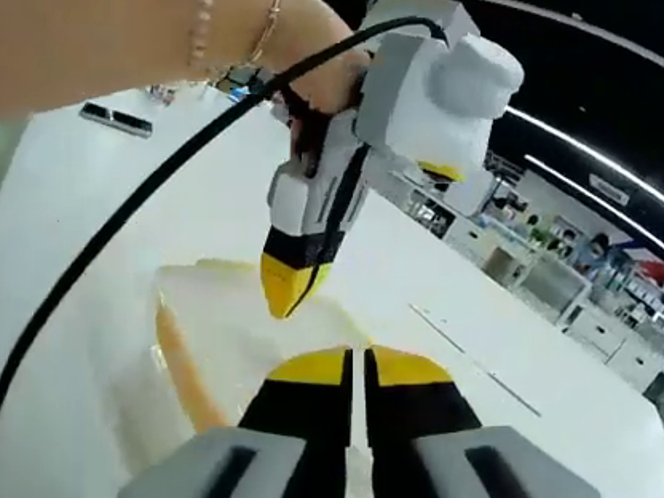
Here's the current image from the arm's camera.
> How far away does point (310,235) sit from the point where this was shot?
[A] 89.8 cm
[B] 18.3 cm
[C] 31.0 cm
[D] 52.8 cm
B
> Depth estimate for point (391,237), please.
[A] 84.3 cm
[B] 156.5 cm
A
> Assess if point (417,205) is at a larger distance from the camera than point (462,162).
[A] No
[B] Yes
B
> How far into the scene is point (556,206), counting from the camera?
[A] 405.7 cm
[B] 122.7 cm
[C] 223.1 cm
A
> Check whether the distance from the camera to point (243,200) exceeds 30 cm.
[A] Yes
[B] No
A
